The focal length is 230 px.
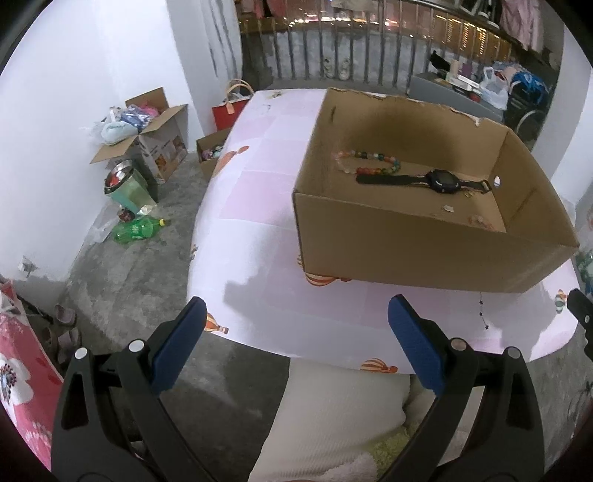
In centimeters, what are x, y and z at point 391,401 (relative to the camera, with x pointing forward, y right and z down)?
(18.2, 10.0, 17.6)

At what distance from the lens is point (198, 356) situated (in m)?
0.611

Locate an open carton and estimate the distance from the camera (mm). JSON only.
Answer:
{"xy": [151, 128], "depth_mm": 836}

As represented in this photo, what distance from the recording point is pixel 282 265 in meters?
0.244

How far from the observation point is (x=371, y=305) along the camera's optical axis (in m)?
0.210

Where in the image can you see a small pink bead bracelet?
[480, 221]

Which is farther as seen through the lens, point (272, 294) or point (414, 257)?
point (272, 294)

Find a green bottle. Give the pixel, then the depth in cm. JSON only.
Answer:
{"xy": [137, 232], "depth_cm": 84.1}

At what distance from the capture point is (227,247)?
0.870ft

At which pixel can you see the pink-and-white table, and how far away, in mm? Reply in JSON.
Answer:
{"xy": [259, 208], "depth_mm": 293}

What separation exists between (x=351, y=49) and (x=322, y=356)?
2398mm

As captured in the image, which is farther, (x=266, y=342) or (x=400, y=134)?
(x=400, y=134)

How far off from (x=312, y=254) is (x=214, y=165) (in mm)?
994

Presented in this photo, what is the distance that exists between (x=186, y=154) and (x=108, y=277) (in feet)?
2.839

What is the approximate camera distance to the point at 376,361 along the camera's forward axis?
0.183 metres

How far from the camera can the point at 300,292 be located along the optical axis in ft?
0.740

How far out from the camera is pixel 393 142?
1.003ft

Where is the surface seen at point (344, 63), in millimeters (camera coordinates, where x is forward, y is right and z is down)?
(1727, 448, -1691)

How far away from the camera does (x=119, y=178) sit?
2.603 ft

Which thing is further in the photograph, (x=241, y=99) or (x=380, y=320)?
(x=241, y=99)

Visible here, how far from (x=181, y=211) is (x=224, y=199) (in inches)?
31.13

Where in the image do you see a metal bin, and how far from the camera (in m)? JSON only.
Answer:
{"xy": [126, 189], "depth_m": 0.833}

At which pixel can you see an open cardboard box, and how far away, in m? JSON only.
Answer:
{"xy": [426, 256], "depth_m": 0.162}
